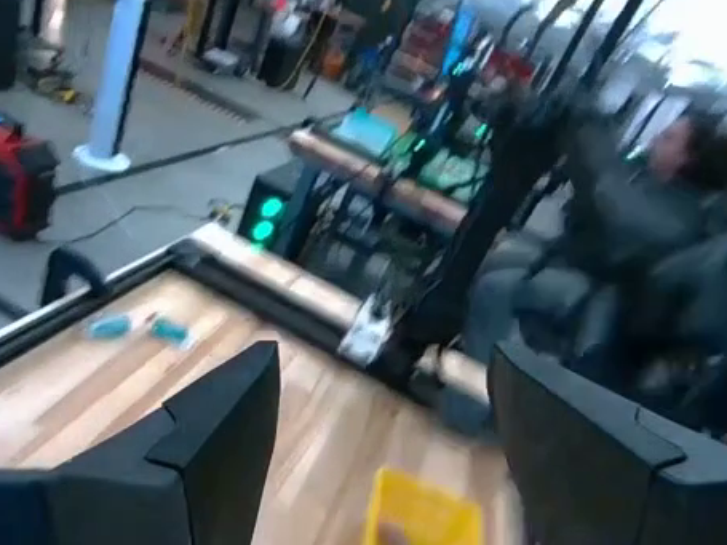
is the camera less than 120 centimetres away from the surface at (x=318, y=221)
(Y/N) N
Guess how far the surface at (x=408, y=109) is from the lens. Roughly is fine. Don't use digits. two hundred eighty-four centimetres
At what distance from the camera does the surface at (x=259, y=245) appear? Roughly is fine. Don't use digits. two hundred thirty-two centimetres
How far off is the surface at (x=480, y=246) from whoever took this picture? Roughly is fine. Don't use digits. sixty-four centimetres
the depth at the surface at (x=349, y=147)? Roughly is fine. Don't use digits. one hundred eighty centimetres
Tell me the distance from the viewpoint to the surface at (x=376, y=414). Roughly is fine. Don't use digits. sixty-eight centimetres
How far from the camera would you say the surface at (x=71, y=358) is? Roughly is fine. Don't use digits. fifty-four centimetres
